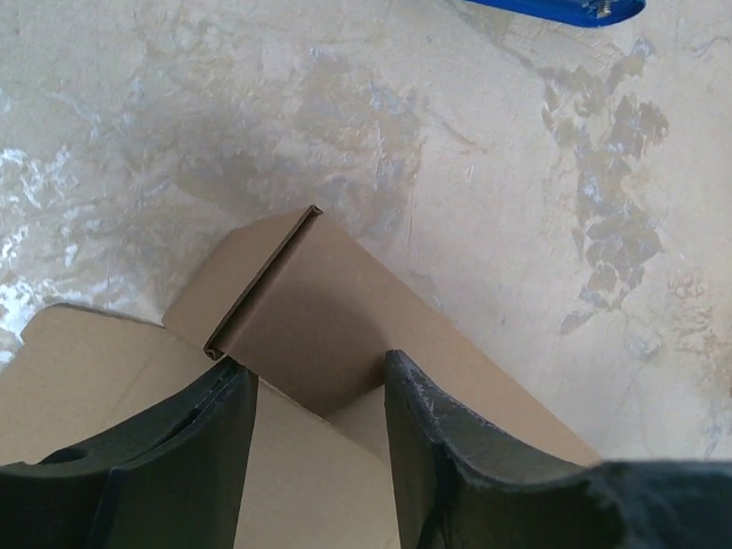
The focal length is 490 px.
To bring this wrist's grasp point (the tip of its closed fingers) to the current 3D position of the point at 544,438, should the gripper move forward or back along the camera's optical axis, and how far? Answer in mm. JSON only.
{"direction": "forward", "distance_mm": 47}

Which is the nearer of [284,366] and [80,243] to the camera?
[284,366]

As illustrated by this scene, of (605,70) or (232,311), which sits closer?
(232,311)

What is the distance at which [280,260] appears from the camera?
0.139 m

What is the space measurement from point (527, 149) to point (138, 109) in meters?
0.214

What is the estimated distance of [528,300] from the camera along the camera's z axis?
31.4cm

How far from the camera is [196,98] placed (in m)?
0.203

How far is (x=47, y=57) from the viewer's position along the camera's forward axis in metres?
0.175

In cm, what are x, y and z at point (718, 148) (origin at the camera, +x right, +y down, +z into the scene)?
(27.4, -9.8, 39.2)

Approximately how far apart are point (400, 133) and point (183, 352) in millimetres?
150

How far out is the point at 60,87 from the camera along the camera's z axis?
0.178 meters

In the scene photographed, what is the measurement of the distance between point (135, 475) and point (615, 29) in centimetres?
36.8

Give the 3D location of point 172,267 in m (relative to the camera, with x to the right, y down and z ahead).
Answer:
(-0.083, -0.003, 0.207)

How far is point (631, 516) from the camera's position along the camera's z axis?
0.031 metres

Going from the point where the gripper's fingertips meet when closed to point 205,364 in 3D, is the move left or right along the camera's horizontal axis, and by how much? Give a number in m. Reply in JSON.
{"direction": "left", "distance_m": 0.058}

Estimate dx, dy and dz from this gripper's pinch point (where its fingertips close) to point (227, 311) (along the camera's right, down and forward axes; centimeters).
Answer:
(-2.4, -1.6, -1.3)

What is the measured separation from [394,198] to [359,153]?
0.030 metres

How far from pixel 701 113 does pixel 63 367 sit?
0.443 metres

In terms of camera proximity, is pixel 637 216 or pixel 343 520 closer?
pixel 343 520

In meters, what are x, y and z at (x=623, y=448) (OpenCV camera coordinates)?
(0.200, 0.136, 0.387)

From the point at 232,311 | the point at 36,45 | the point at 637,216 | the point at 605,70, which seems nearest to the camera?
the point at 232,311

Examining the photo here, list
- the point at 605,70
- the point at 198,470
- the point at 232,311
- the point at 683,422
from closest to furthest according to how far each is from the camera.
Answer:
1. the point at 198,470
2. the point at 232,311
3. the point at 605,70
4. the point at 683,422

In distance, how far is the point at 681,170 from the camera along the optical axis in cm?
37.2

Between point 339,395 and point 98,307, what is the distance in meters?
0.115

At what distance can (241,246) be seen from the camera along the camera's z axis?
0.177 meters

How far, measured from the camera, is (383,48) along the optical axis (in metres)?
0.242

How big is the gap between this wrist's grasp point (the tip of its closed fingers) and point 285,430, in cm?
10.8
